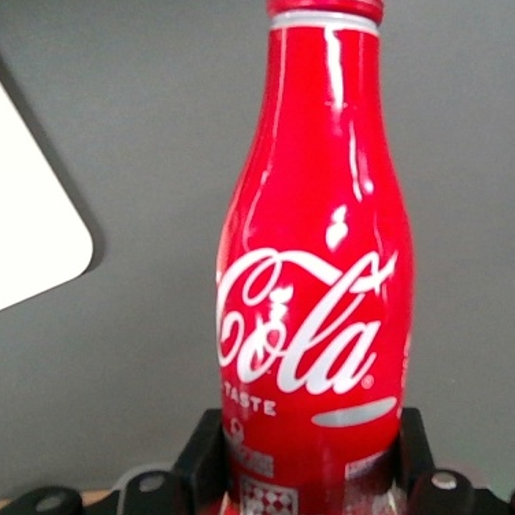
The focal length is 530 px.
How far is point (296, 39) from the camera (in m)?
0.12
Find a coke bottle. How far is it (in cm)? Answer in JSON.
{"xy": [314, 266], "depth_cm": 11.4}
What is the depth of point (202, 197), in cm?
48.3
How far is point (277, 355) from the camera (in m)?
0.12
